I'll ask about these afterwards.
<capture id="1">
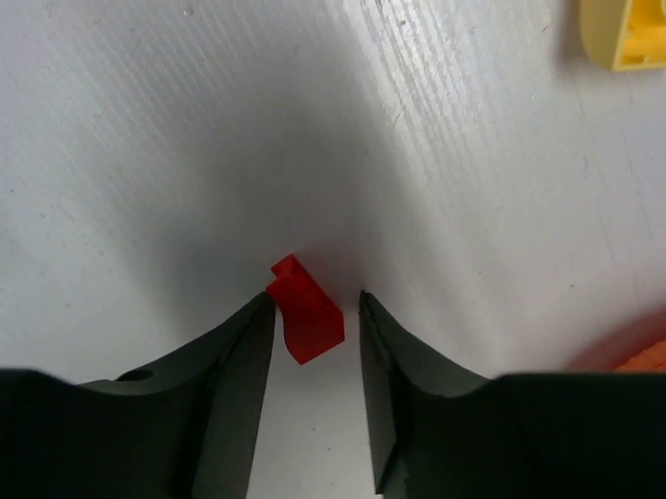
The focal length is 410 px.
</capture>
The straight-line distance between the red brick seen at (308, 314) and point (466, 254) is 5.9 cm.
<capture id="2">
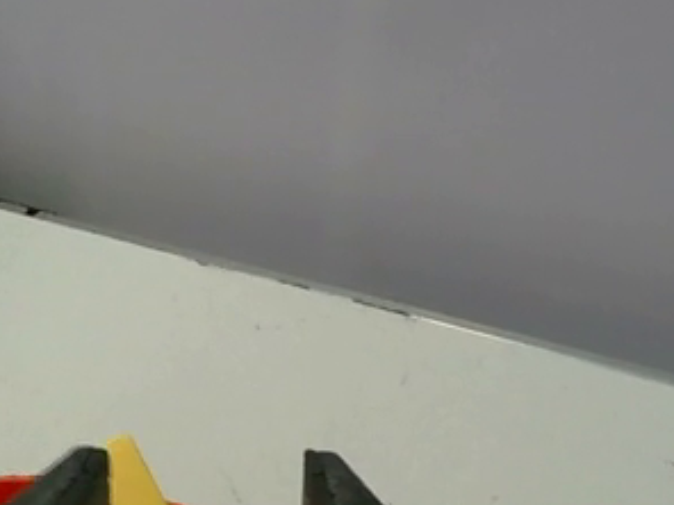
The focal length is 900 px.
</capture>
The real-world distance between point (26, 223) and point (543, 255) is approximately 27.2 cm.
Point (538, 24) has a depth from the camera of 41.4 cm.
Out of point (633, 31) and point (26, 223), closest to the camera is point (633, 31).
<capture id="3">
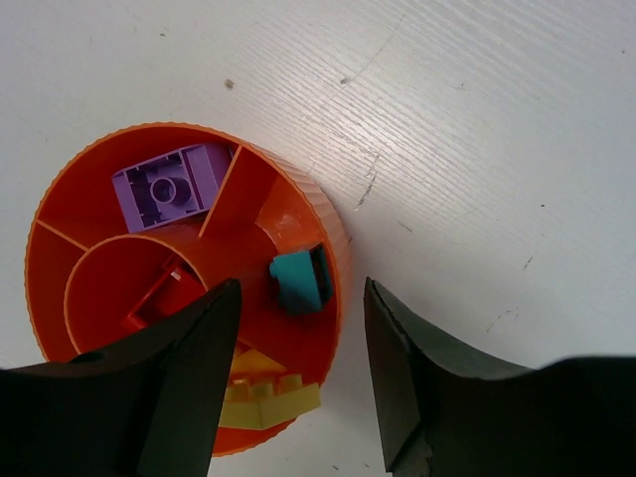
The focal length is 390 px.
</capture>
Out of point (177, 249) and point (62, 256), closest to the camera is point (177, 249).
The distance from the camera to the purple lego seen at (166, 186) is 18.9 cm.
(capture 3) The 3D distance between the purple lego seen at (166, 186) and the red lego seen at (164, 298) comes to 5.6 cm.
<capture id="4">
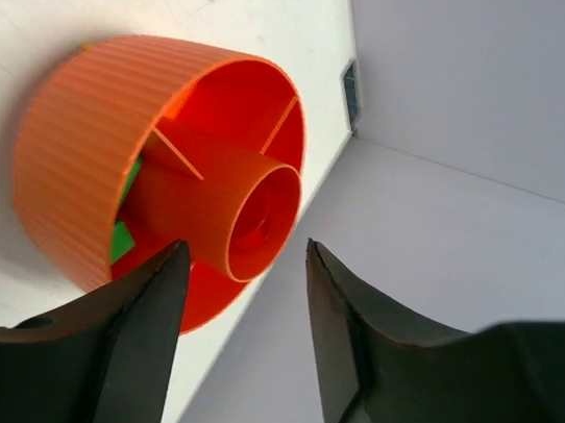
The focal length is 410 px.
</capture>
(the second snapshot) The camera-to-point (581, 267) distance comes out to 45.6 cm.
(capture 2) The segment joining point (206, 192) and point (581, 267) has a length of 20.6 cm.
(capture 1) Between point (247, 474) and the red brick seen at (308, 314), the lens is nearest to point (247, 474).
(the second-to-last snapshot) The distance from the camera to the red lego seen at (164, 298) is 17.1 cm.
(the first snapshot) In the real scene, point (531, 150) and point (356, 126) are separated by 5.6 cm, point to point.
